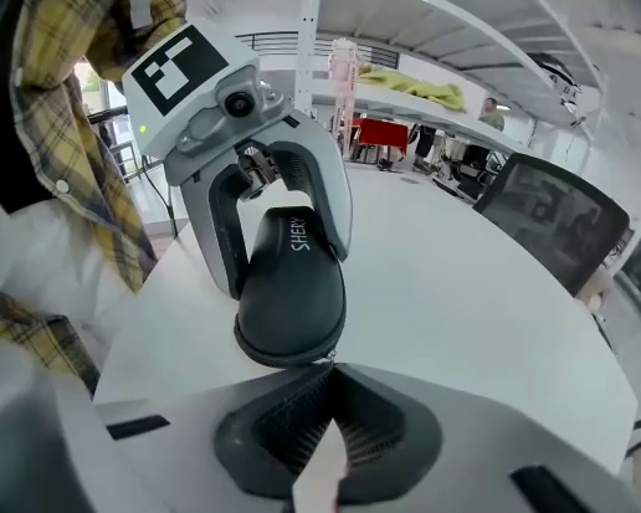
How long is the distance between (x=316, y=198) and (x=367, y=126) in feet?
10.053

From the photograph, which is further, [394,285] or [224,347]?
[394,285]

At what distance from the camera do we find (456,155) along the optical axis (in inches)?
116.81

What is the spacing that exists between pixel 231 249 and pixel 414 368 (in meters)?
0.164

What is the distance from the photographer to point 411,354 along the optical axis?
131mm

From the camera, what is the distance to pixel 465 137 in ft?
3.552

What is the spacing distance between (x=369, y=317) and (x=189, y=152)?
19.3cm

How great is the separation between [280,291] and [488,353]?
0.630ft

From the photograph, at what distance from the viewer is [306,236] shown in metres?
0.133

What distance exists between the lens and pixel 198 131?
0.101 m

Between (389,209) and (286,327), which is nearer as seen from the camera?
(286,327)

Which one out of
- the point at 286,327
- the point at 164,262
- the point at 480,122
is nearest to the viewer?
the point at 286,327

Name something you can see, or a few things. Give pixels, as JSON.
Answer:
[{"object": "glasses case", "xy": [291, 290]}]

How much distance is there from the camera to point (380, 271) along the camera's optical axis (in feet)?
0.690

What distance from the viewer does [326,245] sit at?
0.129 m

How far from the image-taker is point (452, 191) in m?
0.860

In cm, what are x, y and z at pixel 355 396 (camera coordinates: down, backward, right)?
(7.3, -8.1, 1.8)

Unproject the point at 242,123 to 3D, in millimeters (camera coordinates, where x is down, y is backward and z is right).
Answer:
(-88, -107, -52)
